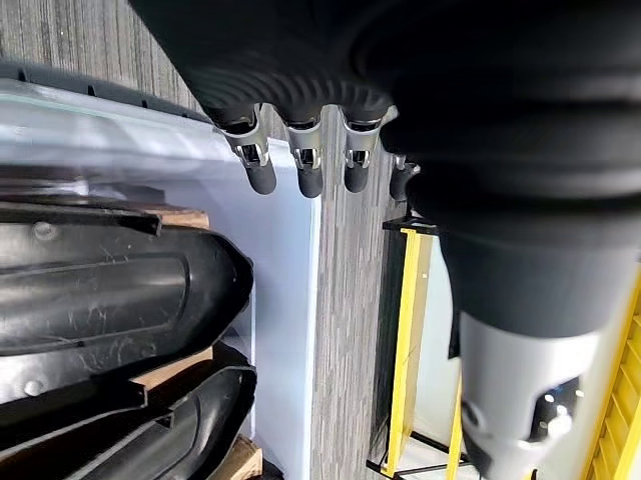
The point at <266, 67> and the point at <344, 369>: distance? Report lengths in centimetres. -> My estimate is 148.4 cm.
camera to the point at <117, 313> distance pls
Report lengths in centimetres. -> 25.1 cm, roughly.
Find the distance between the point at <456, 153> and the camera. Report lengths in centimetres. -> Estimated at 5.2 cm.
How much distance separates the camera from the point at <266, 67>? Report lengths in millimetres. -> Somewhere near 73 mm.
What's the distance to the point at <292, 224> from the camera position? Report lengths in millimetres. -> Estimated at 350 mm.
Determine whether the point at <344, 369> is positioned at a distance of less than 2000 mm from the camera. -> Yes.
